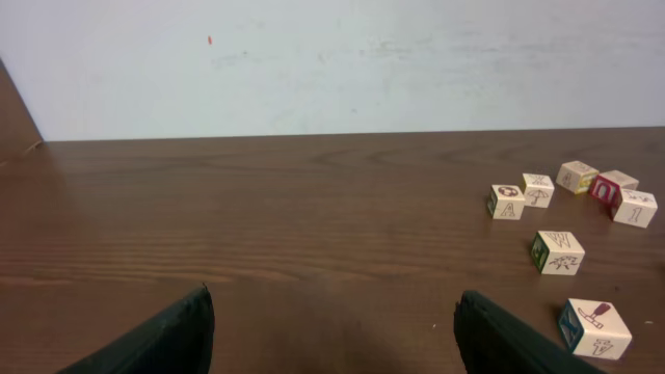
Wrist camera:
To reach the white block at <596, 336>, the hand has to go right.
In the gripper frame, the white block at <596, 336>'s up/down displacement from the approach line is 12.5 cm down.
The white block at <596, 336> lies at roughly 23.5 cm from the camera.
